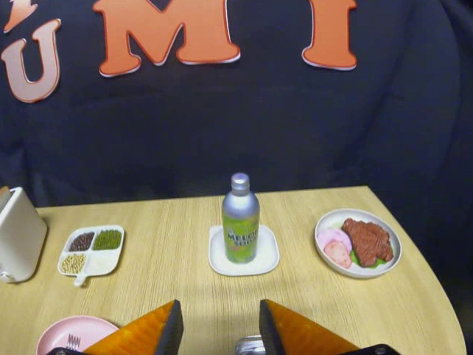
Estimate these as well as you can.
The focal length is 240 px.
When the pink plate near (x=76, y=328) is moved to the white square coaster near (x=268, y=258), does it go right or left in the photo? Right
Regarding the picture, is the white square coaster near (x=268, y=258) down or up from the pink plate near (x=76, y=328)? Up
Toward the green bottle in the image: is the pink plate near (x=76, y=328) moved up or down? Up
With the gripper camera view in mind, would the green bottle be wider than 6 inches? No
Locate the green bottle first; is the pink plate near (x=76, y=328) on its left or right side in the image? Left
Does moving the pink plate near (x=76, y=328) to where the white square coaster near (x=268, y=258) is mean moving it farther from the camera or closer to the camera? Farther
